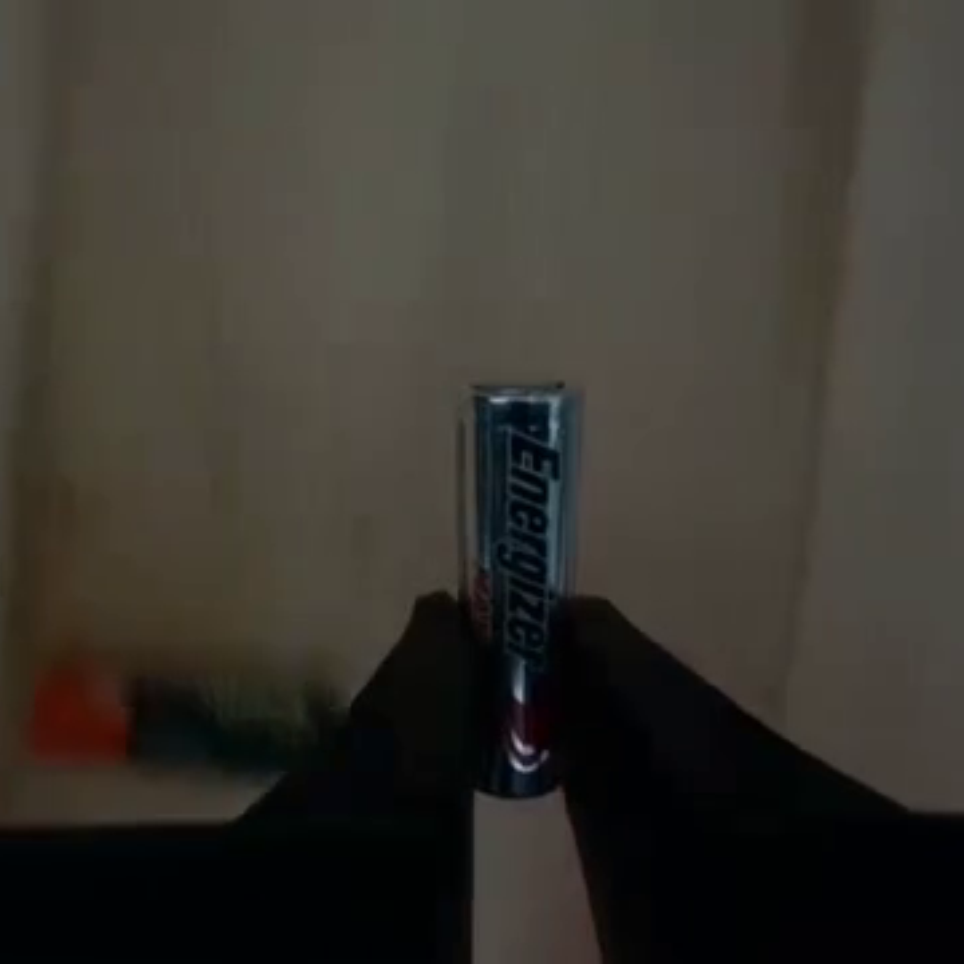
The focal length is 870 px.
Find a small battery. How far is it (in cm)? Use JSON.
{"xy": [518, 416], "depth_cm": 8.5}
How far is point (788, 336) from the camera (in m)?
0.149
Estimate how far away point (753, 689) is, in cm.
15.2
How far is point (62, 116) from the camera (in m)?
0.132
